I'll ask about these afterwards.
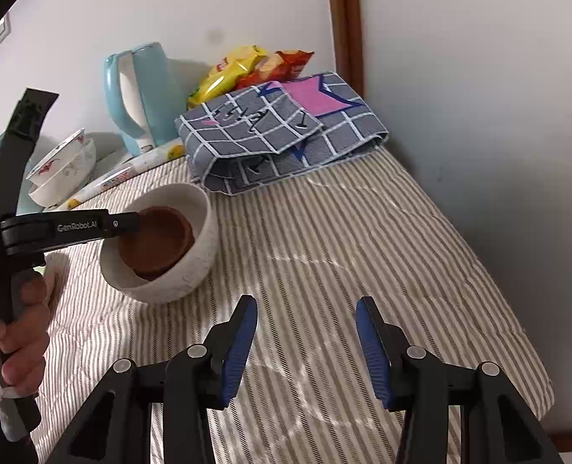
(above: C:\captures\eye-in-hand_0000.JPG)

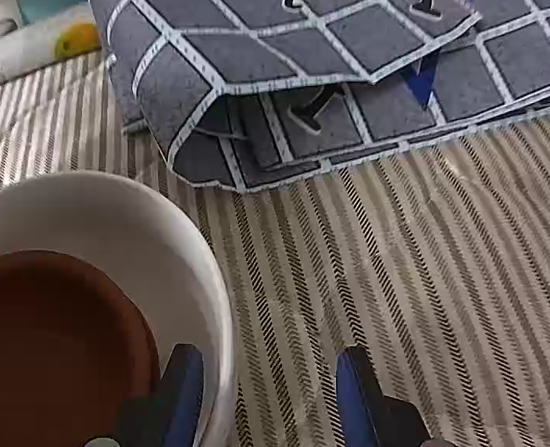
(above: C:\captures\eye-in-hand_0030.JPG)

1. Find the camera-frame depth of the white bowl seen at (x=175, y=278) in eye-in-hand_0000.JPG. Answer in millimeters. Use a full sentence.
The camera's distance to the white bowl seen at (x=175, y=278) in eye-in-hand_0000.JPG comes out to 182 mm.
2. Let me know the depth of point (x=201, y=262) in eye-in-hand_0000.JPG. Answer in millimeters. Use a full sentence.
The camera depth at point (x=201, y=262) in eye-in-hand_0000.JPG is 199 mm.
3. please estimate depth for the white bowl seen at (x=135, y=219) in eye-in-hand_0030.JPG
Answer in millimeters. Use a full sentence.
The white bowl seen at (x=135, y=219) in eye-in-hand_0030.JPG is at a depth of 143 mm.
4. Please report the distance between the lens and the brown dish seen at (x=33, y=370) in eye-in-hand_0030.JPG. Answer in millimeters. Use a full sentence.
From where the picture was taken, the brown dish seen at (x=33, y=370) in eye-in-hand_0030.JPG is about 114 mm away.
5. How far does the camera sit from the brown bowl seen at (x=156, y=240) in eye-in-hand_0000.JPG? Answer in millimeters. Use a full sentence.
From where the picture was taken, the brown bowl seen at (x=156, y=240) in eye-in-hand_0000.JPG is about 221 mm away.
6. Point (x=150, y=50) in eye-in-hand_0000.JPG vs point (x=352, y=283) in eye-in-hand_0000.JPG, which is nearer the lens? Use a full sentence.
Between point (x=352, y=283) in eye-in-hand_0000.JPG and point (x=150, y=50) in eye-in-hand_0000.JPG, the nearer to the camera turns out to be point (x=352, y=283) in eye-in-hand_0000.JPG.
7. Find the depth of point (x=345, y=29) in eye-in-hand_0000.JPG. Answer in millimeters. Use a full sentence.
In camera coordinates, point (x=345, y=29) in eye-in-hand_0000.JPG has a depth of 436 mm.
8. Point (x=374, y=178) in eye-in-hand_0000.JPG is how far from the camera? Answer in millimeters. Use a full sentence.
From the lens, point (x=374, y=178) in eye-in-hand_0000.JPG is about 295 mm away.
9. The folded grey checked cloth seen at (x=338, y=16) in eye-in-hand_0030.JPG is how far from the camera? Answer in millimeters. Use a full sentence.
The folded grey checked cloth seen at (x=338, y=16) in eye-in-hand_0030.JPG has a depth from the camera of 224 mm.
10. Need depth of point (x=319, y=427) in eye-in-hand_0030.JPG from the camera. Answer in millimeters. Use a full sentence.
Along the camera's viewing axis, point (x=319, y=427) in eye-in-hand_0030.JPG is 152 mm out.
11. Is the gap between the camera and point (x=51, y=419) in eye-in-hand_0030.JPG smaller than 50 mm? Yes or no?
no
